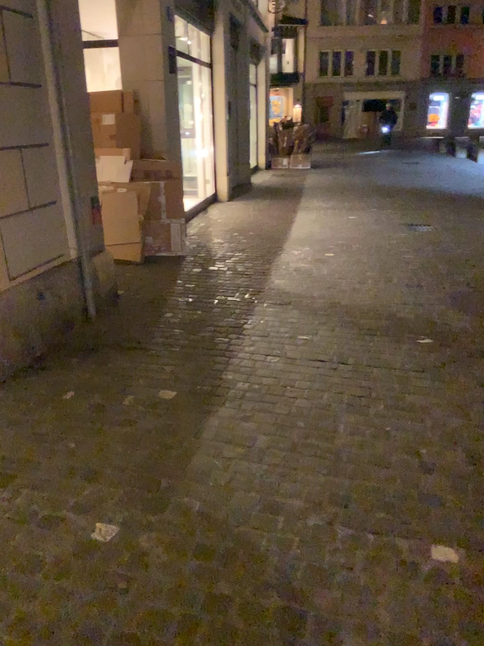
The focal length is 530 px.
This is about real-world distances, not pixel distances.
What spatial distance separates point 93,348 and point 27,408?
2.54 feet

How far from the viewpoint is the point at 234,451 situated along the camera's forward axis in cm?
238

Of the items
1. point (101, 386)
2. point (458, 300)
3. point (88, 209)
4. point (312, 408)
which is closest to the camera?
point (312, 408)

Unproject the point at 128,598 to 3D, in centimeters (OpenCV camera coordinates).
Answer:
(-34, 86, 163)

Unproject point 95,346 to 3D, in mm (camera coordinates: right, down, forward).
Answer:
(-947, 194, 3480)

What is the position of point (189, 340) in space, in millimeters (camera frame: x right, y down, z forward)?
(-347, 165, 3564)

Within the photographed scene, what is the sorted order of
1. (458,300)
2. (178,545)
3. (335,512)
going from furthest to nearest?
(458,300)
(335,512)
(178,545)

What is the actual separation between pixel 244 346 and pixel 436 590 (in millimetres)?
2016

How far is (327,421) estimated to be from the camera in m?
2.62

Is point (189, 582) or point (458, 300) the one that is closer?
point (189, 582)

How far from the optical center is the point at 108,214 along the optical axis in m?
4.40

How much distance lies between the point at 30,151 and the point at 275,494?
241 centimetres

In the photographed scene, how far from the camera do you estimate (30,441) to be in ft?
8.03

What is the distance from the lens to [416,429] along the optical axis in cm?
255

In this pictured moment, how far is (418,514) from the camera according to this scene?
2000mm

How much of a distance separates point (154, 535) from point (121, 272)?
3.22m

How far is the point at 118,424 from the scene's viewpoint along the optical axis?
2598mm

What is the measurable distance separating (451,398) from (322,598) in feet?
5.07

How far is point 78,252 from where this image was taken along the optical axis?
377 centimetres

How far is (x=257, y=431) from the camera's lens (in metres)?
2.54

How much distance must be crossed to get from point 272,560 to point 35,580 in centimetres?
76

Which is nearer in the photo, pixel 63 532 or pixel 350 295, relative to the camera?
pixel 63 532

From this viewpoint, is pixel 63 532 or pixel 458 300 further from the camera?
pixel 458 300
